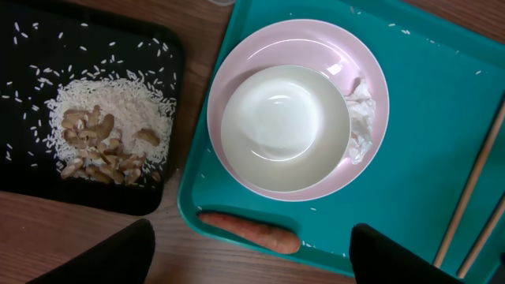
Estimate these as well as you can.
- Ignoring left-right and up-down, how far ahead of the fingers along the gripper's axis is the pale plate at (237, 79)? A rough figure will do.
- Roughly 191 millimeters.
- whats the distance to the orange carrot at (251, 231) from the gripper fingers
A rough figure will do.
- About 211 millimeters from the orange carrot at (251, 231).
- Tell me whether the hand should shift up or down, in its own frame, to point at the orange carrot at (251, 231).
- You'd move down.
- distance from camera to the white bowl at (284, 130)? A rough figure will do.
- Around 280 millimeters.
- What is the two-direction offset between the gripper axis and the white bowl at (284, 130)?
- Go 34 millimeters right and 39 millimeters down.
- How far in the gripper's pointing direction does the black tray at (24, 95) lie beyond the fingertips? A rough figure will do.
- 189 millimeters along the approach axis.
